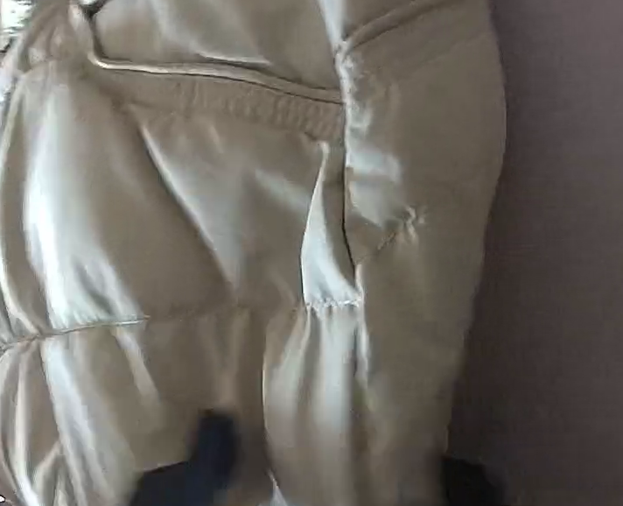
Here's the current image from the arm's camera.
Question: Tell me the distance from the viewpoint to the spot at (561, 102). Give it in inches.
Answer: 3.7

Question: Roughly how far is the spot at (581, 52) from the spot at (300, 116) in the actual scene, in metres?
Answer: 0.057

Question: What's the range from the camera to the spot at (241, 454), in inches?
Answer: 3.9

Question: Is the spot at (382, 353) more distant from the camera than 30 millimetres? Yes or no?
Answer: yes

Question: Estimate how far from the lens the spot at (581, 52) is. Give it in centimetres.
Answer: 9.1

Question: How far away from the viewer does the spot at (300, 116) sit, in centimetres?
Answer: 10.1

